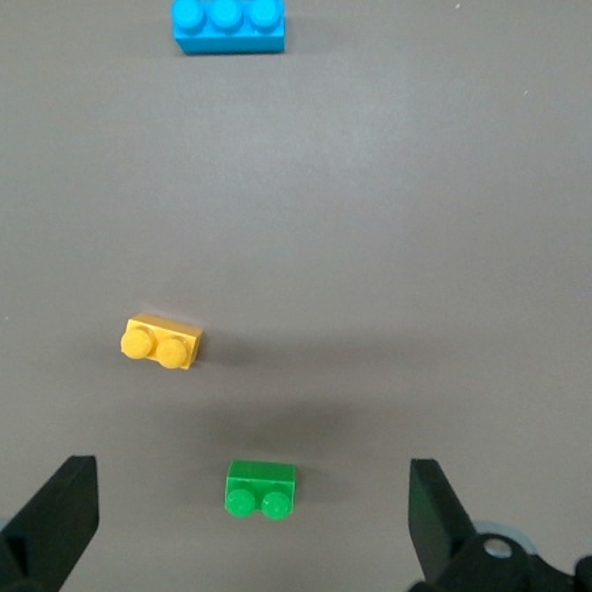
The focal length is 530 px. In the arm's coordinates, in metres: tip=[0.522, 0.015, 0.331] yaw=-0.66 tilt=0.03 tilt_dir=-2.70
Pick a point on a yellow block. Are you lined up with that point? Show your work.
Yellow block: at (163, 340)
Where the gripper would land: (283, 295)
Offset right in the image: about -0.107 m
Offset up in the image: about -0.031 m
Image right, in the arm's axes = (cos(yaw), sin(yaw)) = (cos(-0.66), sin(-0.66)) = (0.790, -0.613)
Image up, in the arm's axes = (-sin(yaw), cos(yaw)) = (0.613, 0.790)
Move = offset right * image right + offset up * image up = -0.107 * (0.790, -0.613) + (-0.031) * (0.613, 0.790) = (-0.104, 0.041) m
Goal = tip + move = (0.522, 0.015) + (-0.104, 0.041) = (0.418, 0.056) m
Length of the move = sqrt((-0.104)^2 + 0.041^2) = 0.112 m
Lined up (within 0.02 m)? 0.112 >= 0.02, so no
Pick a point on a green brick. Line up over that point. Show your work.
Green brick: at (259, 486)
Where the gripper would land: (283, 295)
Offset right in the image: about -0.025 m
Offset up in the image: about -0.167 m
Image right, in the arm's axes = (cos(yaw), sin(yaw)) = (cos(-0.66), sin(-0.66)) = (0.790, -0.613)
Image up, in the arm's axes = (-sin(yaw), cos(yaw)) = (0.613, 0.790)
Move = offset right * image right + offset up * image up = -0.025 * (0.790, -0.613) + (-0.167) * (0.613, 0.790) = (-0.122, -0.117) m
Goal = tip + move = (0.522, 0.015) + (-0.122, -0.117) = (0.400, -0.102) m
Length of the move = sqrt((-0.122)^2 + (-0.117)^2) = 0.169 m
Lined up to begin with (within 0.02 m)? 0.169 >= 0.02, so no
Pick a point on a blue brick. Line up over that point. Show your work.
Blue brick: at (225, 25)
Where the gripper would land: (283, 295)
Offset right in the image: about -0.042 m
Offset up in the image: about 0.235 m
Image right, in the arm's axes = (cos(yaw), sin(yaw)) = (cos(-0.66), sin(-0.66)) = (0.790, -0.613)
Image up, in the arm's axes = (-sin(yaw), cos(yaw)) = (0.613, 0.790)
Move = offset right * image right + offset up * image up = -0.042 * (0.790, -0.613) + 0.235 * (0.613, 0.790) = (0.111, 0.211) m
Goal = tip + move = (0.522, 0.015) + (0.111, 0.211) = (0.633, 0.226) m
Length of the move = sqrt(0.111^2 + 0.211^2) = 0.238 m
Lined up to begin with (within 0.02 m)? 0.238 >= 0.02, so no
